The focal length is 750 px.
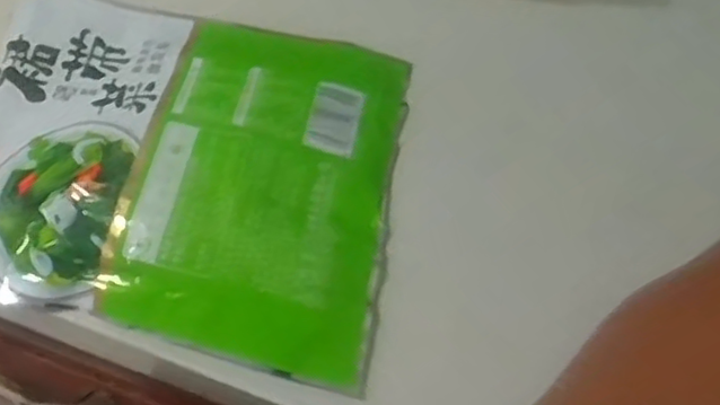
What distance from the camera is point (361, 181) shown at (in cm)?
34.5

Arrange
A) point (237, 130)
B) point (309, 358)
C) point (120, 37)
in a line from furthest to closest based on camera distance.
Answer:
point (120, 37) → point (237, 130) → point (309, 358)

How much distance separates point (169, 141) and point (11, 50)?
0.108 meters

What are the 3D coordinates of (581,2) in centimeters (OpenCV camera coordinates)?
(10.8, -10.3, 42.3)

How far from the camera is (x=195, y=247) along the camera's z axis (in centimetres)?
30.6

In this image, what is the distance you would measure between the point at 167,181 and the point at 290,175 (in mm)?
54

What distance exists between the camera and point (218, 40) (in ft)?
1.224

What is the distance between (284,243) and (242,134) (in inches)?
2.16

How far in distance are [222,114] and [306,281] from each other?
0.088 metres

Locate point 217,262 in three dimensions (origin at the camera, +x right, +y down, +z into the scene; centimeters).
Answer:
(-6.0, 2.5, 30.5)

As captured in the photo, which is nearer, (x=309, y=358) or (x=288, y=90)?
(x=309, y=358)

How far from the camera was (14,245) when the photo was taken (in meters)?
0.301

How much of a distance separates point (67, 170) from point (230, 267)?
89mm

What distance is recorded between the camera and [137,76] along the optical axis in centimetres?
35.7

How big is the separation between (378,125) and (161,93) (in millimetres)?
104

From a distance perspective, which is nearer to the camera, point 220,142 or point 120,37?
point 220,142

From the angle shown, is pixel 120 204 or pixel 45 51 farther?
pixel 45 51

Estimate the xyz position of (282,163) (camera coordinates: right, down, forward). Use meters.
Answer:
(-0.036, -0.018, 0.334)

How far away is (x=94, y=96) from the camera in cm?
34.8

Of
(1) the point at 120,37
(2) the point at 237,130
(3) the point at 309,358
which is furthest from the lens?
(1) the point at 120,37

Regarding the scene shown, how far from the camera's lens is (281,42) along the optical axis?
0.374m

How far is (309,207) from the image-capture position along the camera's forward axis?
331mm

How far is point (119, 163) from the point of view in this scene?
31.9cm
